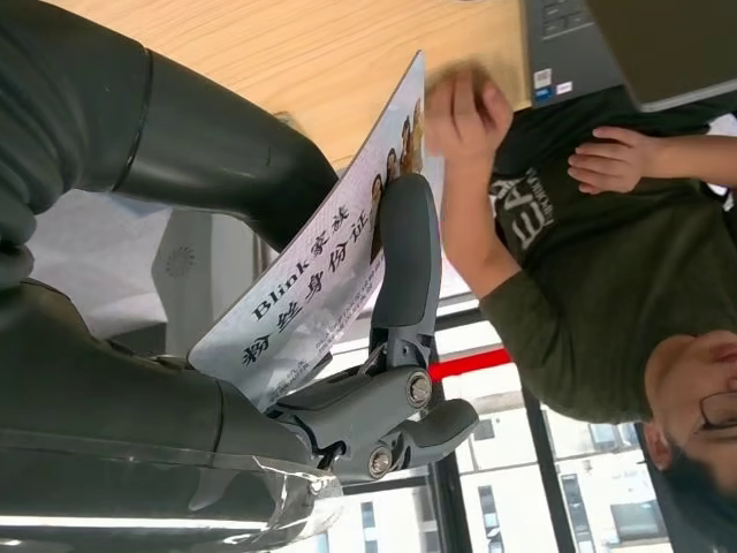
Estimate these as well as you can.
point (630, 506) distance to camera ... 268cm.
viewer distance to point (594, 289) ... 77cm.
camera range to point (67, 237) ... 212cm.
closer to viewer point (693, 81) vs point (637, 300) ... Point (693, 81).
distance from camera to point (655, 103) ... 21cm.
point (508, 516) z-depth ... 301cm.
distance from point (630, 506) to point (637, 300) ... 254cm.
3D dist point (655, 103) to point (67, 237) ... 238cm.
